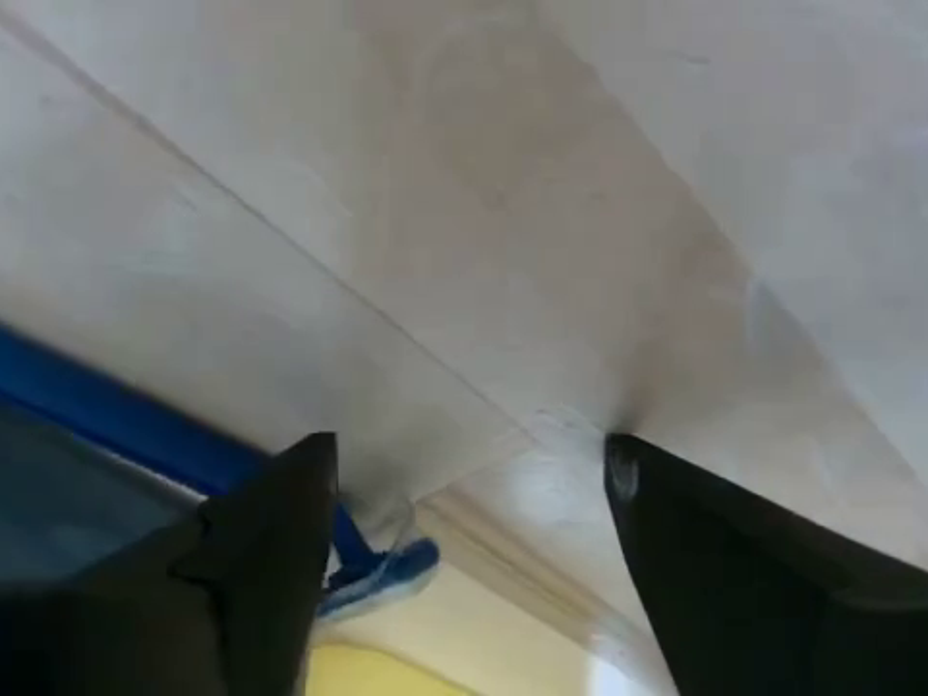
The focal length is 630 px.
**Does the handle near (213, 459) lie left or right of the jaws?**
Left.

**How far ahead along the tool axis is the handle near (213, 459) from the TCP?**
0.008 meters.

